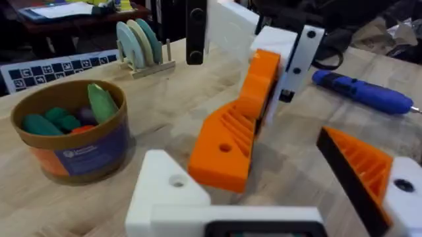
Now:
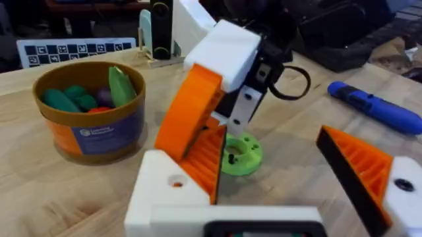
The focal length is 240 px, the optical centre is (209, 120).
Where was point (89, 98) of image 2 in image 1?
[71, 118]
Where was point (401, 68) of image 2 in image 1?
[385, 47]
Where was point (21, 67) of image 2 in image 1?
[8, 92]
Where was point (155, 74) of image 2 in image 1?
[137, 84]
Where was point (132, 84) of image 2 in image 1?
[113, 99]
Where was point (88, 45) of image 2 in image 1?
[73, 62]
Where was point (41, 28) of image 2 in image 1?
[25, 50]
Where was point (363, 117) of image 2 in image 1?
[349, 102]
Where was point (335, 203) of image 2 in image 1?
[328, 192]
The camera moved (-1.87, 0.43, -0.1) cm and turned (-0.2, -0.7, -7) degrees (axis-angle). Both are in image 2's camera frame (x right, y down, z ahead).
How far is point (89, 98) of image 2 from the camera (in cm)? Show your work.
Match in image 1: (71, 118)
Lens distortion: small
Without the rotation = (71, 118) rotated by (0.2, 0.7, 7) degrees = (76, 101)
Parallax in x = 76 - 89 = -13 px
Pixels from centre = 76 - 209 = -133 px
Depth = (focal length * move right - pixels from centre * move ahead) / parallax = (240 * (-1.87) - (-133) * (-0.1)) / (-13) = (-448.8 - 13.3) / (-13) = -462.1 / (-13) = 35.5 cm
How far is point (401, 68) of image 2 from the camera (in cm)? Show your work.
Match in image 1: (385, 47)
Lens distortion: small
Without the rotation = (385, 47) rotated by (0.2, 0.7, 7) degrees = (397, 68)
Parallax in x = 397 - 401 = -4 px, too small to triangulate
Depth ~ 128.2 cm
